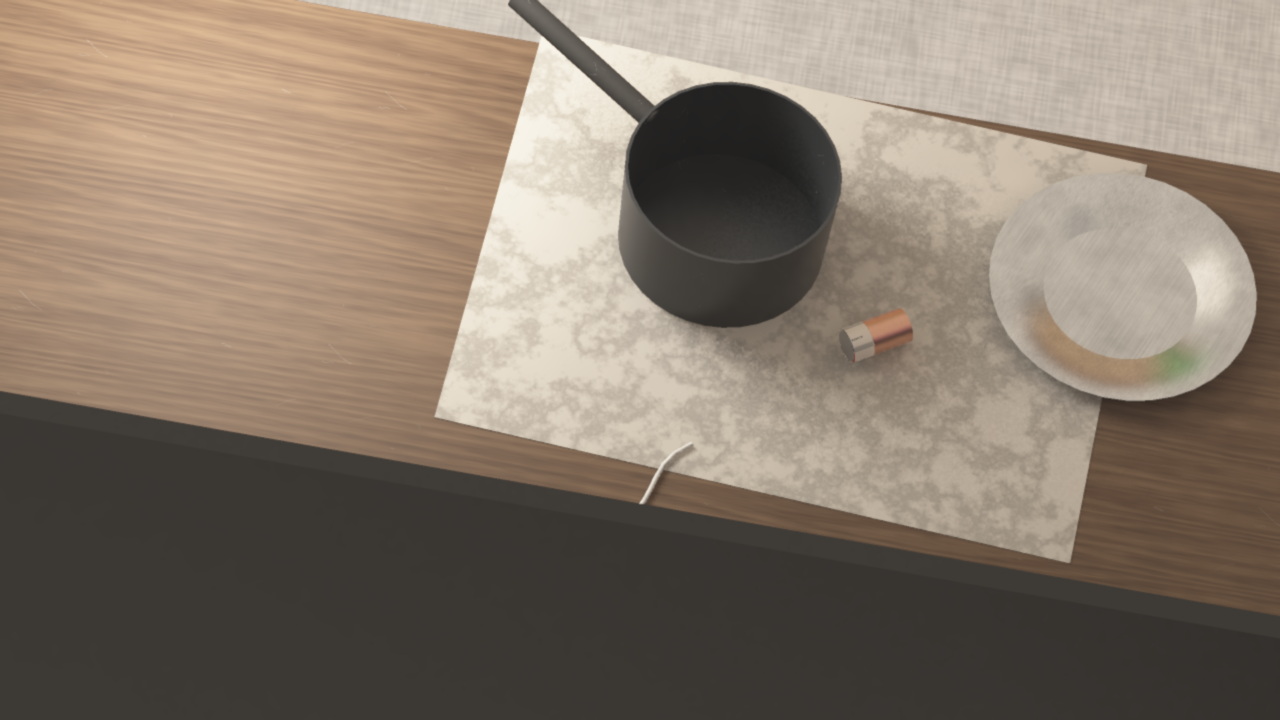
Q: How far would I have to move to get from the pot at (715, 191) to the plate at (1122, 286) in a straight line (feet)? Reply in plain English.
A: The actual distance between the pot at (715, 191) and the plate at (1122, 286) is close to 1.3 ft.
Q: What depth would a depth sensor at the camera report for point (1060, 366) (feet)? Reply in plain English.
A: Point (1060, 366) is at a depth of 14.6 ft.
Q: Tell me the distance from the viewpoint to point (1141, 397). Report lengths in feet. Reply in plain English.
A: The distance from the camera to point (1141, 397) comes out to 14.6 ft.
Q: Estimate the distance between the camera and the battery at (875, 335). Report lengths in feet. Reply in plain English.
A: The distance from the camera to the battery at (875, 335) comes out to 14.6 ft.
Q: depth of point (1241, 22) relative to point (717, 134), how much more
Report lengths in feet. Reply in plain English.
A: The front-to-back separation from point (717, 134) back to point (1241, 22) is 3.2 ft.
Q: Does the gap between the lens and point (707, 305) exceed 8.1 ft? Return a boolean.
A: True
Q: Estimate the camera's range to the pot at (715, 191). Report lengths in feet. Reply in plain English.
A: The pot at (715, 191) appears at a camera distance of 14.9 ft.
